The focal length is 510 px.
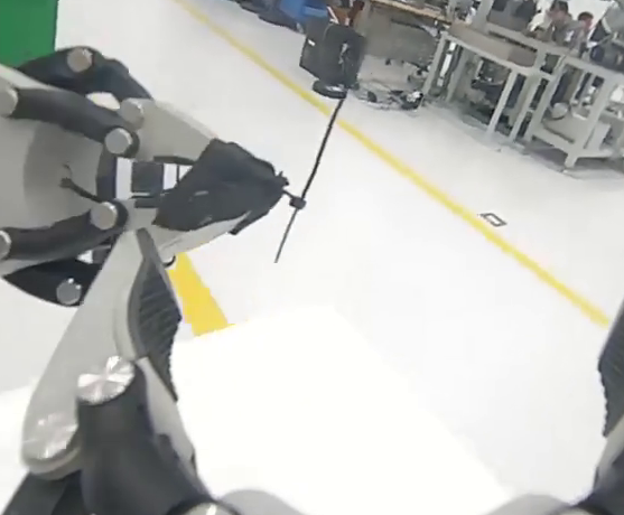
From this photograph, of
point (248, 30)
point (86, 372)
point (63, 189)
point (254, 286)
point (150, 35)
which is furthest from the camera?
point (248, 30)

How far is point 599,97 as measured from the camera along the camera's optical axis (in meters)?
3.342

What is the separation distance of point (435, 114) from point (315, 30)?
1189mm

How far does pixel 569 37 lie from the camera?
3.520m

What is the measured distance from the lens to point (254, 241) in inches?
75.82

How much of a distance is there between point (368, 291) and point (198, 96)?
170.2 cm

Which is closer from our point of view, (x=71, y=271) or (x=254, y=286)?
(x=71, y=271)

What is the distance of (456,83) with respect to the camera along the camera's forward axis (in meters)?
4.194

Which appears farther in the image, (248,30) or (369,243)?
(248,30)

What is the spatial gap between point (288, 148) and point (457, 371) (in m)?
1.545

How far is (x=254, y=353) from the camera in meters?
0.554

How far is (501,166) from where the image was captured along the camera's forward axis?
330.9 cm

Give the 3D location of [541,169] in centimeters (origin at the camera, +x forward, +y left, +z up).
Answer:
(351.0, -175.7, 67.3)

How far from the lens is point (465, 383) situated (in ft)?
5.131

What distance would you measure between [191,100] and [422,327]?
1895mm

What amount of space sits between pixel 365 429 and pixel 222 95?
281.5cm

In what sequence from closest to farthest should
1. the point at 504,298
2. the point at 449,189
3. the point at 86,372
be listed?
1. the point at 86,372
2. the point at 504,298
3. the point at 449,189

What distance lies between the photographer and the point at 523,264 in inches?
88.91

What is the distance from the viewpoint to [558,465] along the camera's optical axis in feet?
4.526

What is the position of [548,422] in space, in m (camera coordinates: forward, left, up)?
(1.496, -0.733, -0.502)

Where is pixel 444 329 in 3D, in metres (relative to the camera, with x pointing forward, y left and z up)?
(1.758, -0.480, -0.247)

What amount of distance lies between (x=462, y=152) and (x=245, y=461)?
3231 millimetres

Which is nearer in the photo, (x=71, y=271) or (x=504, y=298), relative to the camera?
(x=71, y=271)
